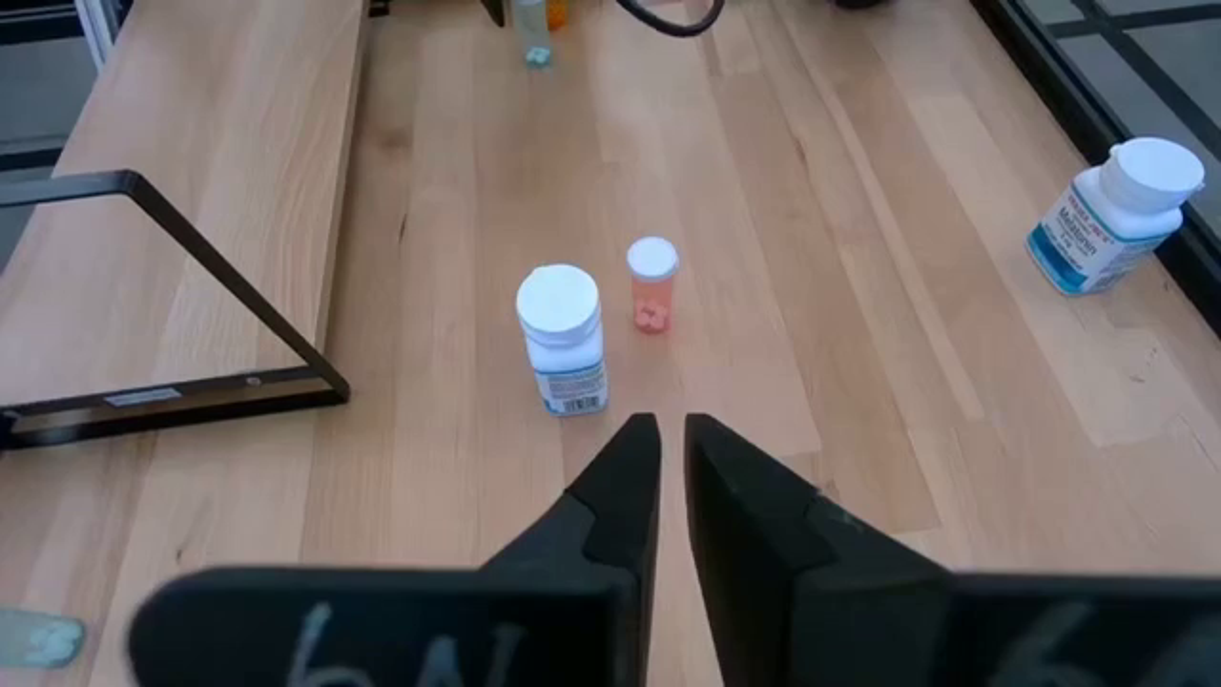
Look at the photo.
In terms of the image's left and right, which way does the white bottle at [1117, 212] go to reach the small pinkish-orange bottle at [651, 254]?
Left
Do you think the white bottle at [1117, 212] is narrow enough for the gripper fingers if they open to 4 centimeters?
No
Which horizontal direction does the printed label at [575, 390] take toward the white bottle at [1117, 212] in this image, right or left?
Right
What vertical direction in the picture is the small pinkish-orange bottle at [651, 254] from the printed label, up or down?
Up
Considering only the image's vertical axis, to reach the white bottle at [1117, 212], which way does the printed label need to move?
Up
